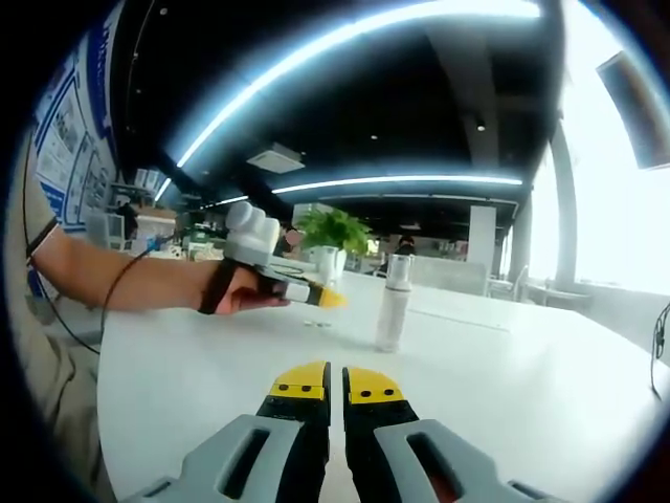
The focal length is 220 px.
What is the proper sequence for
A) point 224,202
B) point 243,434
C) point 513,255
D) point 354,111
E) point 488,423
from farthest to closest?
point 224,202, point 513,255, point 354,111, point 488,423, point 243,434

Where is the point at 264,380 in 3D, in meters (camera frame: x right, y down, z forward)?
(-0.068, 0.103, 0.161)

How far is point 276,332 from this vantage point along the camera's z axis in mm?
276

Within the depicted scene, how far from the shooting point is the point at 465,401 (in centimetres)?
14.8

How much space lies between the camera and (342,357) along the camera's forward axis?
23.4 cm

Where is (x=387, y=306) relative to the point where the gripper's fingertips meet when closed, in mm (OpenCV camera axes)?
(42, 2, 138)

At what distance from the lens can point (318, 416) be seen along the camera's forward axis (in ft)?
0.205

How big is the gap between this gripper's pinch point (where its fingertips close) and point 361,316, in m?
0.300

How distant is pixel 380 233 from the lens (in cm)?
570.9

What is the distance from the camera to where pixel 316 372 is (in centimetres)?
9.3

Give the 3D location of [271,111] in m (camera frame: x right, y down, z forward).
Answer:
(-1.020, -2.076, 2.507)

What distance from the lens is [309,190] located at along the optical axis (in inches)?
202.51

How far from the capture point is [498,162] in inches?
105.96

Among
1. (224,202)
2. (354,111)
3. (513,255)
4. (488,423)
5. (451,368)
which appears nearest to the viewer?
(488,423)

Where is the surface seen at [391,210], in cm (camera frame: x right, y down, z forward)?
(122.1, -129.2, 565.1)

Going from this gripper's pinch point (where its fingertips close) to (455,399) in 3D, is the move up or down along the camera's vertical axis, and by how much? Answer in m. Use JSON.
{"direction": "down", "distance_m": 0.071}

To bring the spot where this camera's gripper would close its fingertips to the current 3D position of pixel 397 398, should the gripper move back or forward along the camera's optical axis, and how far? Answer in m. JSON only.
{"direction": "back", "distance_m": 0.055}

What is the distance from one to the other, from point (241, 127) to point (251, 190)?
234.5 centimetres

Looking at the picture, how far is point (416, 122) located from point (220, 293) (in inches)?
120.30

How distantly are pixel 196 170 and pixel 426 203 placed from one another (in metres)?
5.799

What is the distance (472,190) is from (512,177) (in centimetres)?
106.8

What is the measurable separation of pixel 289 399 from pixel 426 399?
0.145 metres

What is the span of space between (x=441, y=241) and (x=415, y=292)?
5142mm

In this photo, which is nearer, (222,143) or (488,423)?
(488,423)

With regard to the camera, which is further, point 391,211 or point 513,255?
point 391,211

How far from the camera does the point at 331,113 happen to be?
253.2 cm

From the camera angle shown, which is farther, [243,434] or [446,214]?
[446,214]
